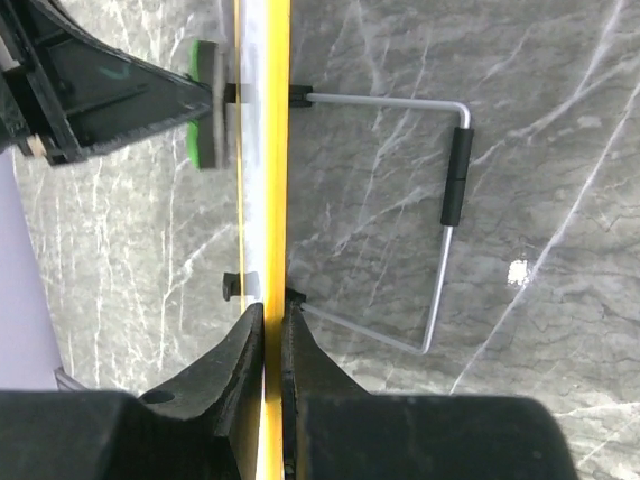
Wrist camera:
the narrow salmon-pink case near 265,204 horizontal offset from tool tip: No narrow salmon-pink case visible
